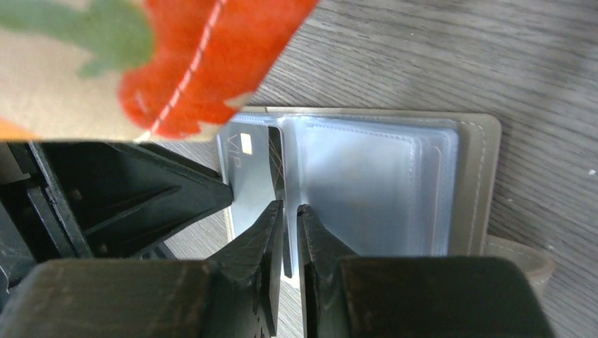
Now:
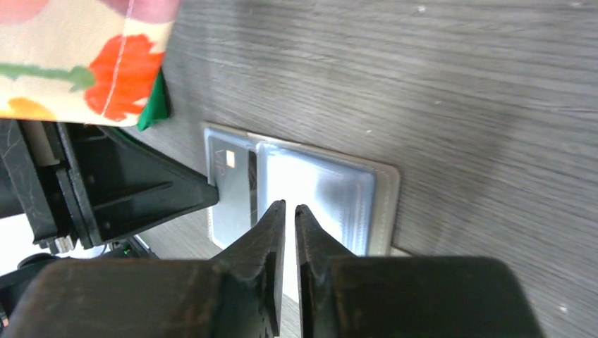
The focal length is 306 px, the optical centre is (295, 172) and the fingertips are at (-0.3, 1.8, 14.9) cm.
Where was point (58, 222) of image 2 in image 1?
[37, 254]
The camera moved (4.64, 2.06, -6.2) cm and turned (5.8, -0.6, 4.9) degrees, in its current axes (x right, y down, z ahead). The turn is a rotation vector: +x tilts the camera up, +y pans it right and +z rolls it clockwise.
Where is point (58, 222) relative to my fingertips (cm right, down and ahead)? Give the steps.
Same point in image 1: (37, 254)
Lens distortion: small
Corrected for the turn = (37, 254) rotated by (-5.8, 0.6, -4.9) degrees = (43, 310)
Parallax in y = 310 - 222 = 88 px
Pixels from centre = 310 - 172 = 138 px
Depth = (focal length * move down - pixels from centre * move ahead) / parallax = (306 * 2.06 - 138 * (-6.2)) / 88 = (630.36 - (-855.6)) / 88 = 1485.96 / 88 = 16.9 cm
Right of the camera ≈ -13.3 cm
Down from the camera ≈ 2.8 cm
From the fingertips = (right, down, depth) - fingertips = (-13.3, 2.8, 16.9) - (-0.3, 1.8, 14.9) = (-13.0, 1.0, 2.0) cm
Between the fingers? no
